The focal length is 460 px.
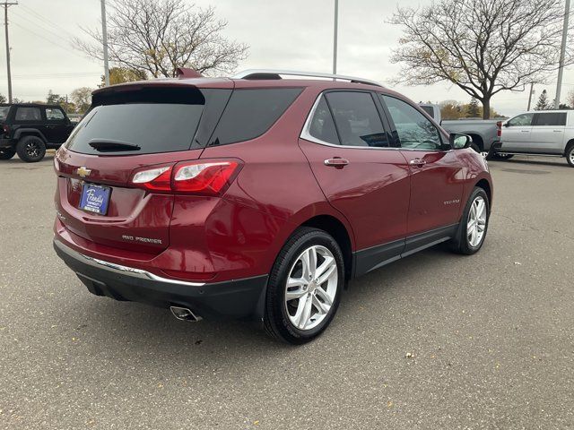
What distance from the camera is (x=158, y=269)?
8.01 ft

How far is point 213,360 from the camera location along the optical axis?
2.83 m

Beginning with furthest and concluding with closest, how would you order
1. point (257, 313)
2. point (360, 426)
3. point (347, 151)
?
point (347, 151)
point (257, 313)
point (360, 426)

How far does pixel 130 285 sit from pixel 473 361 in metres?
2.07

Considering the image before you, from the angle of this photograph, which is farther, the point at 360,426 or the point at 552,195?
the point at 552,195

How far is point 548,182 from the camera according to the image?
11609 millimetres

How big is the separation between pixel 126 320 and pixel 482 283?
9.95 ft

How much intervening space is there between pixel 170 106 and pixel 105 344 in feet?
5.22

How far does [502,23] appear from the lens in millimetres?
24391

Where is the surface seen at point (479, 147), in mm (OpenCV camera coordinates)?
(7228, -2544, 17391)

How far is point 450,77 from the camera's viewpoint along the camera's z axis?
27.2m

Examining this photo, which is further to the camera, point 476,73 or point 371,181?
point 476,73

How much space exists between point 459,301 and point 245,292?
201 cm

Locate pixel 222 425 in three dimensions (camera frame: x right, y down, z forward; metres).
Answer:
(-0.31, 1.02, 2.23)

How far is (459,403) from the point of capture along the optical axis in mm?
2400

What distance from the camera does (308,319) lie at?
301 centimetres

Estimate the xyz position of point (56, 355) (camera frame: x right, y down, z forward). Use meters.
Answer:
(-1.42, 0.86, 2.85)

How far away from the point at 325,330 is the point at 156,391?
1.20 meters

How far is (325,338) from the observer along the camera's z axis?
123 inches

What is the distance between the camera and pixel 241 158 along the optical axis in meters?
2.52

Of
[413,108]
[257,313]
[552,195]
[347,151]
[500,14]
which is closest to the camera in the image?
[257,313]

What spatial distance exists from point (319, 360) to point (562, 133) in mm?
15745

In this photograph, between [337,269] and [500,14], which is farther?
[500,14]
